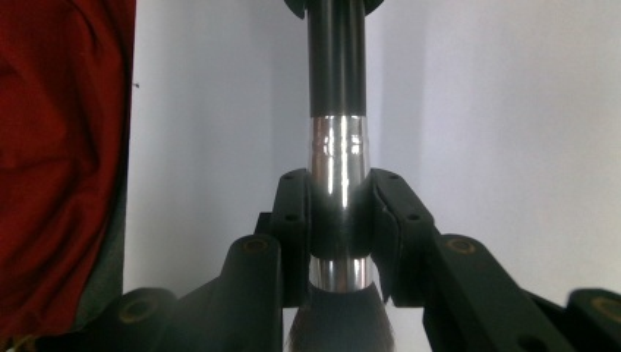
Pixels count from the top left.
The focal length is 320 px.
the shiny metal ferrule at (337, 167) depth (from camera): 8 centimeters
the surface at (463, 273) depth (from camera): 6 centimeters
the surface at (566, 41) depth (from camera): 15 centimeters
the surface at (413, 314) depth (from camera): 16 centimeters
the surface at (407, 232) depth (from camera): 7 centimeters
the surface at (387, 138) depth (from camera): 16 centimeters
